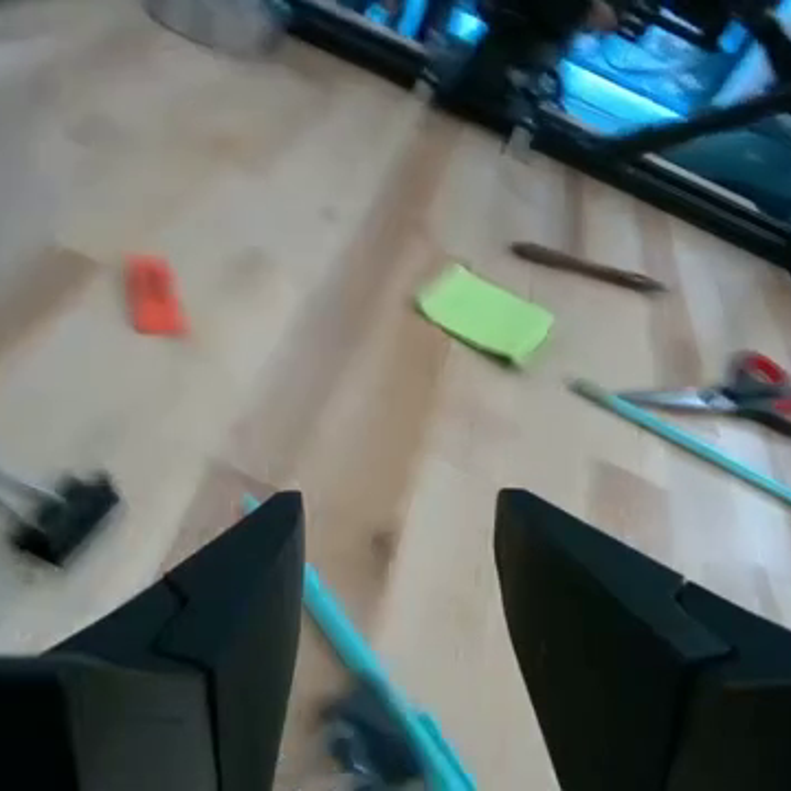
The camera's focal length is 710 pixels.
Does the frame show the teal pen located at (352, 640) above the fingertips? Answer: No.
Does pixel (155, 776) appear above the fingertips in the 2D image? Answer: No.
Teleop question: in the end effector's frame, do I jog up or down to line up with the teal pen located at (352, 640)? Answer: Move the gripper down.
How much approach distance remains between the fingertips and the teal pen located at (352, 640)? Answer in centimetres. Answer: Still 10.2 cm.
